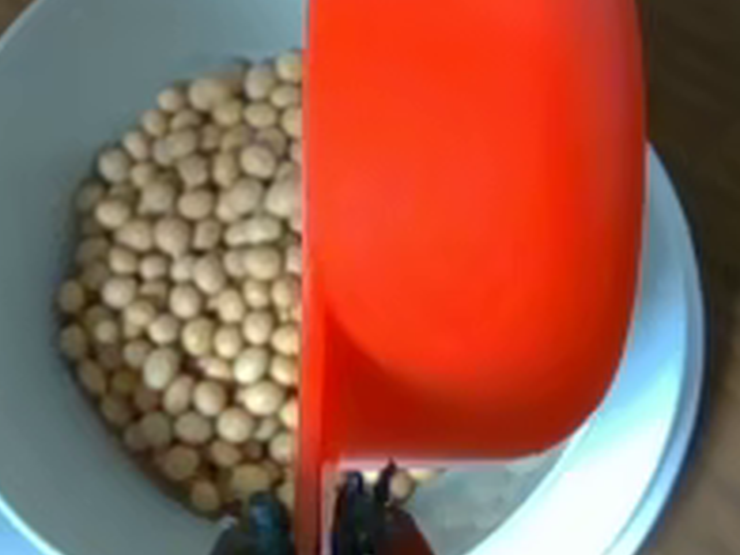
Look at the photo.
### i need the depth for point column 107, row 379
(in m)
Approx. 0.235 metres

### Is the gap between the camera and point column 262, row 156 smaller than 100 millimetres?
No

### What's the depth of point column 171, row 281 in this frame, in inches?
Approx. 9.3 inches

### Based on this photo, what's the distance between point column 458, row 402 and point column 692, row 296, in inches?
Approx. 6.2 inches

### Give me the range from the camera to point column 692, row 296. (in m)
Approx. 0.239 metres

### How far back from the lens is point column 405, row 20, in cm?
Approx. 9.2 centimetres

